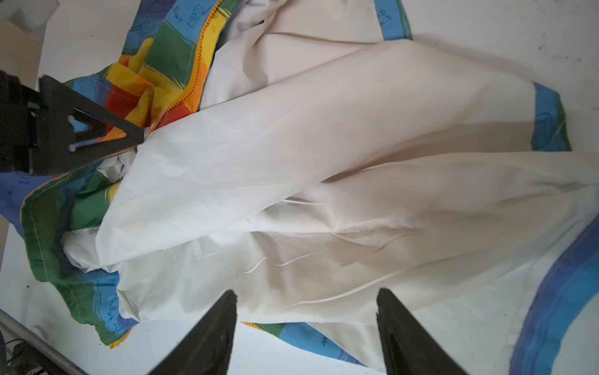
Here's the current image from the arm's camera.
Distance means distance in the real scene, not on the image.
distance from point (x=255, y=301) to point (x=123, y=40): 0.438 metres.
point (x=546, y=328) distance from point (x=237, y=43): 0.361 metres.
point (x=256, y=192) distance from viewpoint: 0.197 metres.
